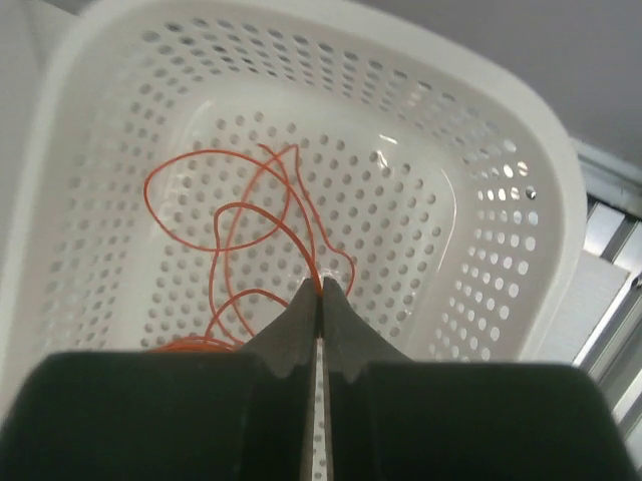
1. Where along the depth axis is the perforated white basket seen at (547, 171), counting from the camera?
Roughly 0.158 metres.
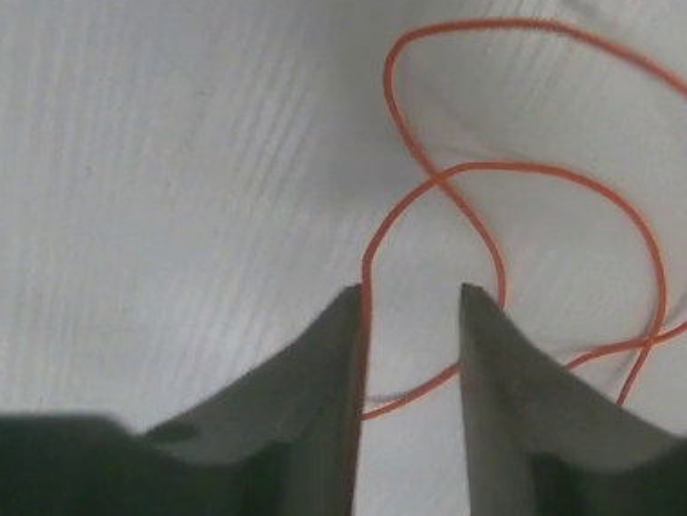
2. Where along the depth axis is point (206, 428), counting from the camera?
Roughly 0.078 metres.
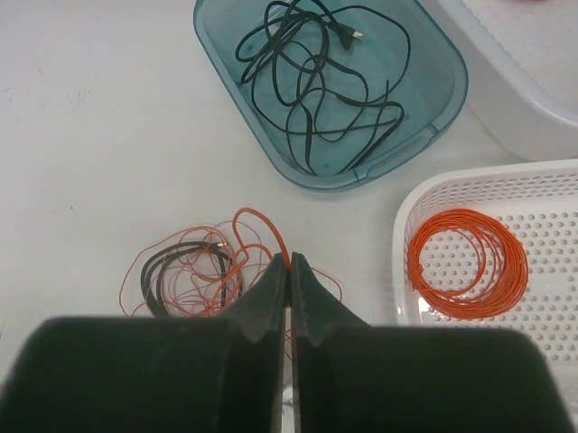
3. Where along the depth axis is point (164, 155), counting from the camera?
Roughly 0.545 metres.
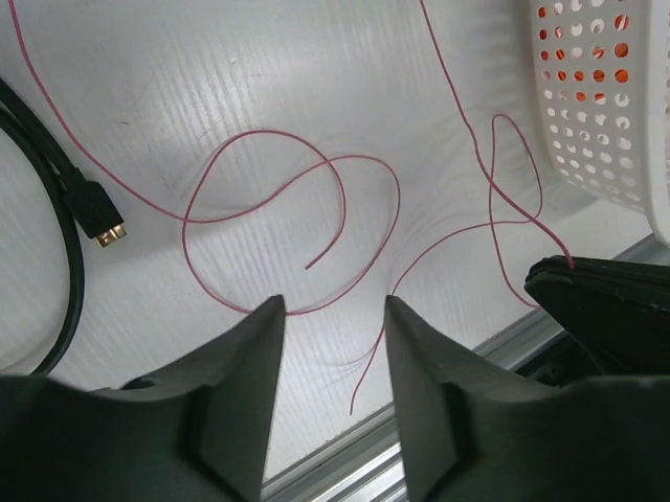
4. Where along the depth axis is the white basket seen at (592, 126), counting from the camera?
Roughly 0.218 metres.
